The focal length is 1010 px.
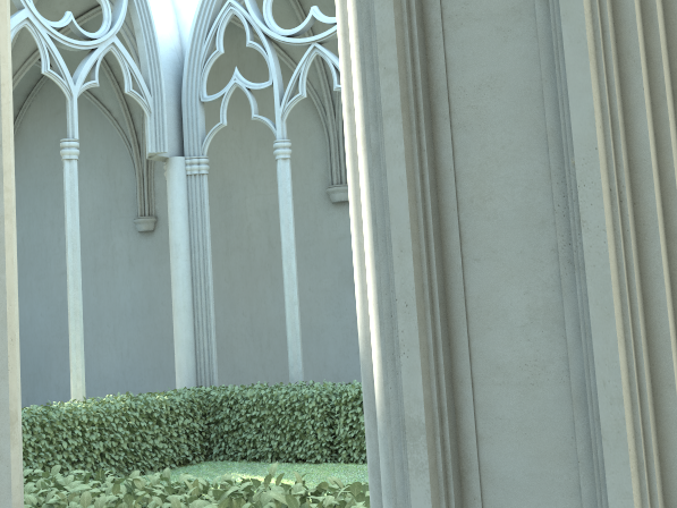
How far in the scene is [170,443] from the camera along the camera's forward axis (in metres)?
11.6

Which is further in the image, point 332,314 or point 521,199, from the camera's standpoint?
point 332,314

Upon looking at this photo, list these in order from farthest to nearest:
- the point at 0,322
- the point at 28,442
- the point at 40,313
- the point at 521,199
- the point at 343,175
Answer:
the point at 40,313, the point at 343,175, the point at 28,442, the point at 0,322, the point at 521,199

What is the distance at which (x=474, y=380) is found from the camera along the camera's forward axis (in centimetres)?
213

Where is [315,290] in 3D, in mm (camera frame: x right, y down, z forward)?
(-405, 645, 17750)

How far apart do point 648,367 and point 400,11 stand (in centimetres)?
90

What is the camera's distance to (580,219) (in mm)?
1965

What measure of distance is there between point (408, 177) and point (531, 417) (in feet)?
1.82

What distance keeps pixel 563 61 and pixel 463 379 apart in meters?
0.68

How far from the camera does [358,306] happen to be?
2541mm

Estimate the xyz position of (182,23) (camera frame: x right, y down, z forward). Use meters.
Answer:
(-2.33, -3.44, 14.76)

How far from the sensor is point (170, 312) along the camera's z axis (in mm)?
19538

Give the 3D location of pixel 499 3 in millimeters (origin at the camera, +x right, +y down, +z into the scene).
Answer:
(340, -530, 2130)

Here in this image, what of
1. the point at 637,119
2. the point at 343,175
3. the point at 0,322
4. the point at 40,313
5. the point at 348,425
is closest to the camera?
the point at 637,119

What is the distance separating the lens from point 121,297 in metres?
20.2

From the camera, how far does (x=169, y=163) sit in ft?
45.1

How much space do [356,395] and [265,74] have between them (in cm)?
892

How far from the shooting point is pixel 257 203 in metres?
18.5

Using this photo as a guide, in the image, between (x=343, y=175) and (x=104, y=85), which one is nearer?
(x=343, y=175)

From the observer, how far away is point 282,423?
11648 mm

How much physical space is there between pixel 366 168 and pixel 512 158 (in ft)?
1.40

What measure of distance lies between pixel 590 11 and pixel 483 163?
38 cm

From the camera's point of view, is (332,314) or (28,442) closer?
(28,442)
